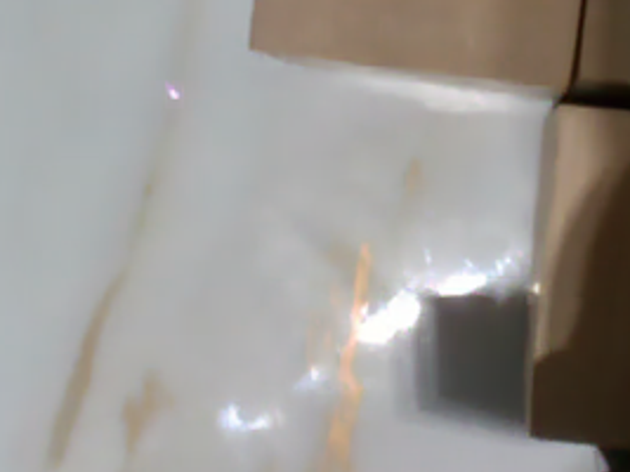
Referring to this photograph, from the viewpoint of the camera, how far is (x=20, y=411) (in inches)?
10.49

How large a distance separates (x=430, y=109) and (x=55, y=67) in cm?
8.8

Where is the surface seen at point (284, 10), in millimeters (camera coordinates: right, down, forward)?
(-5, -39, 187)

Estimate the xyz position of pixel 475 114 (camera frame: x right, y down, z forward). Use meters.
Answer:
(0.037, -0.028, 0.241)

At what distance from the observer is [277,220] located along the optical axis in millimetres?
252

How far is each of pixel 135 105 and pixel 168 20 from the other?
0.021 meters

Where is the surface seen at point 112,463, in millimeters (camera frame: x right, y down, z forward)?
(-47, 54, 263)

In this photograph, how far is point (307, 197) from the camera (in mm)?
250

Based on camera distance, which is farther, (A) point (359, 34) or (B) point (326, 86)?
(B) point (326, 86)

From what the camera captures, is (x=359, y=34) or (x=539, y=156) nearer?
(x=359, y=34)

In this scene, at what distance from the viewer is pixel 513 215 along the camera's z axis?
0.241m

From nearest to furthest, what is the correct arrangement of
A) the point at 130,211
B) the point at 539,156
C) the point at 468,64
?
the point at 468,64
the point at 539,156
the point at 130,211

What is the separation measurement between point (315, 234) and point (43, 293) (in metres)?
0.066

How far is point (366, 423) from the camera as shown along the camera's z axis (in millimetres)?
252

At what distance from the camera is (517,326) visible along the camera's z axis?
243 millimetres

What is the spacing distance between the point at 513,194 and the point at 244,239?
0.064 metres

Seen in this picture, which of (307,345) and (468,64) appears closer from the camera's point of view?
(468,64)

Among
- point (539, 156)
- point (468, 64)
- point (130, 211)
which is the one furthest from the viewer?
point (130, 211)

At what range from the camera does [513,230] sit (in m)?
0.242

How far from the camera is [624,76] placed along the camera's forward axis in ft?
0.582

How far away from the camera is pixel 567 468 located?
24.3cm

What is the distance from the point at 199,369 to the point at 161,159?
0.050 metres

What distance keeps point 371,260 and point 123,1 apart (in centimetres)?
8.3
